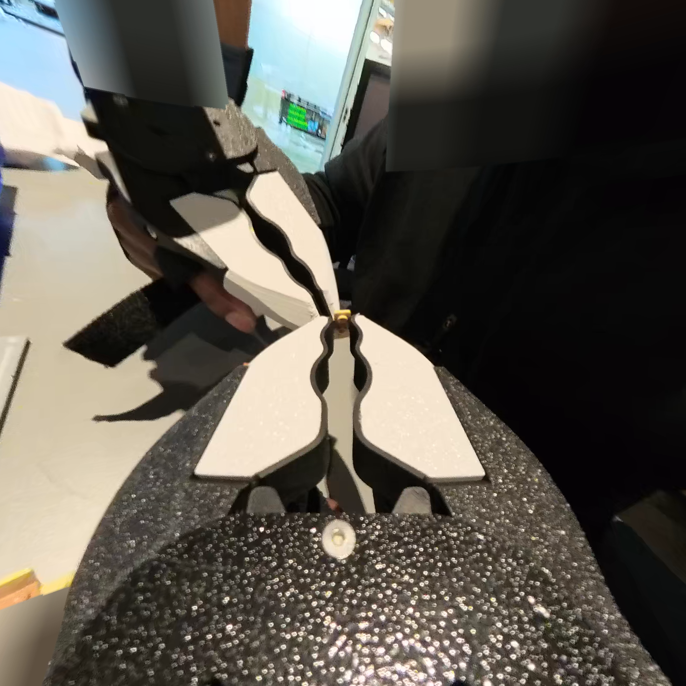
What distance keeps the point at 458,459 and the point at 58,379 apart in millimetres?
218

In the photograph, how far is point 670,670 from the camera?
0.225 metres

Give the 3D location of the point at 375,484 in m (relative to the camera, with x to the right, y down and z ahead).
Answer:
(0.008, 0.036, 0.072)

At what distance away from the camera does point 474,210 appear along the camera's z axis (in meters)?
0.264

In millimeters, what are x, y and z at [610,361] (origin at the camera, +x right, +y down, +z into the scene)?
(182, 12, 196)

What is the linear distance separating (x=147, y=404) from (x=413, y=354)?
16.5cm

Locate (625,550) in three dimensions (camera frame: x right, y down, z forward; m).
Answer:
(0.296, 0.218, 0.302)

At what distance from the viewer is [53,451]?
142 mm

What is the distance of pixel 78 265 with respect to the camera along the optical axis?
0.800 feet

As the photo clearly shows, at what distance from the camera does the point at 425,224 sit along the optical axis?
0.990ft

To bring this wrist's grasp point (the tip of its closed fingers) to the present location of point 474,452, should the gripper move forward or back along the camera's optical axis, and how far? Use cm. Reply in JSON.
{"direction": "back", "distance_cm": 7.5}

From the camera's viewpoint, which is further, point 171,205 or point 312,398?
point 171,205

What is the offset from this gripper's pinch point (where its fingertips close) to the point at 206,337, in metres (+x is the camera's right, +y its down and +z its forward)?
(-0.110, 0.006, 0.089)

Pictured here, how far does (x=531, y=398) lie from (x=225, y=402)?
0.806 ft

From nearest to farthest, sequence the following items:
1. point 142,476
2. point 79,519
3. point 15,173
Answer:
point 142,476
point 79,519
point 15,173

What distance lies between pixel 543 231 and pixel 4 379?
0.357 m

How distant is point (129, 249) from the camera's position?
182 millimetres

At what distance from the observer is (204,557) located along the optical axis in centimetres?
4.7

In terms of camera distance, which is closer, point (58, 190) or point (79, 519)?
point (79, 519)

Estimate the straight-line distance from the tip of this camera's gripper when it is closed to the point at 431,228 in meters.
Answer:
0.208

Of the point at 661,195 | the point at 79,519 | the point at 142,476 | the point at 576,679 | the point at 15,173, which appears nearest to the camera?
the point at 576,679

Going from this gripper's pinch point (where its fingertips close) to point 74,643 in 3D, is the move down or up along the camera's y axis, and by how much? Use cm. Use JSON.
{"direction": "down", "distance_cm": 5.3}

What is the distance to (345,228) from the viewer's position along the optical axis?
414mm

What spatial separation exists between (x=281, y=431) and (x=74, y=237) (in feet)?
1.085

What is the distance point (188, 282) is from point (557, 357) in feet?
0.840

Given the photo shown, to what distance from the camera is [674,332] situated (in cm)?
17.4
